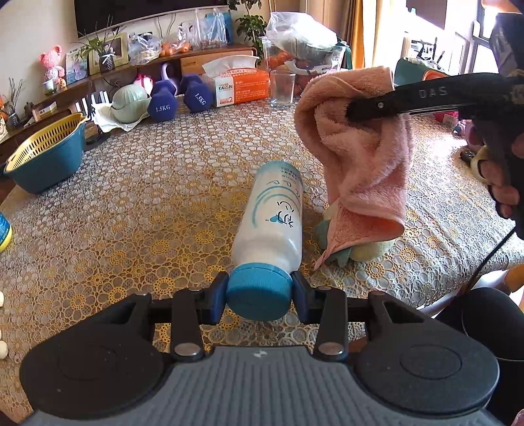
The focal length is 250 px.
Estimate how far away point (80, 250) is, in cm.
22.8
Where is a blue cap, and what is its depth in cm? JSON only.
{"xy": [259, 289], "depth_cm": 11.6}
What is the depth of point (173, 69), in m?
1.385
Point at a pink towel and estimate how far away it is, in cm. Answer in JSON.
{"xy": [366, 159], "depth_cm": 17.7}
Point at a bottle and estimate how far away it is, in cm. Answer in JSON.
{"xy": [266, 250], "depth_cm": 13.6}
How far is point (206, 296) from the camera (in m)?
0.101
